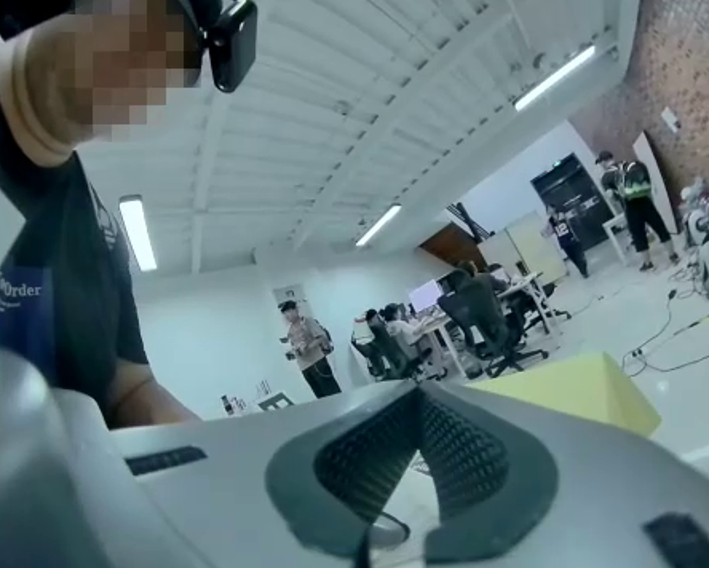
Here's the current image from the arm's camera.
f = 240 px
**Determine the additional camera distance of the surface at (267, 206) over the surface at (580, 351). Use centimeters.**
Approximately 170 cm.

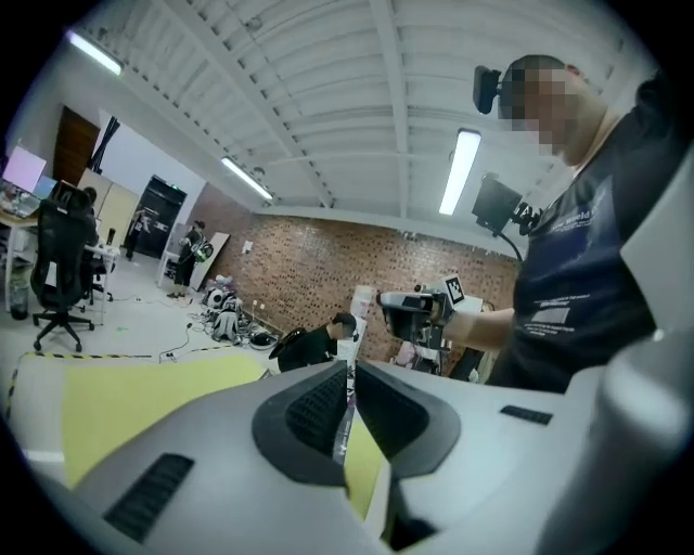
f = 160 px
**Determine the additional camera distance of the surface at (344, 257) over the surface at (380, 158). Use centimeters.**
Approximately 101 cm.

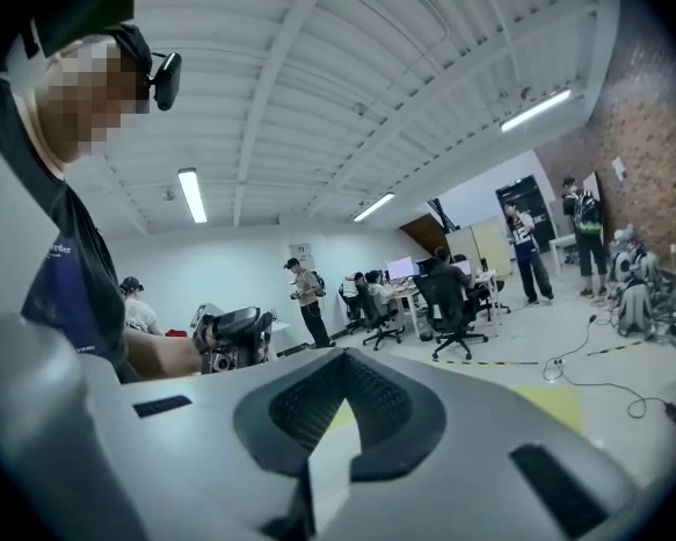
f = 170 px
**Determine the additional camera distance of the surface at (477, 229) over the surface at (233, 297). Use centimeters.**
Approximately 142 cm.

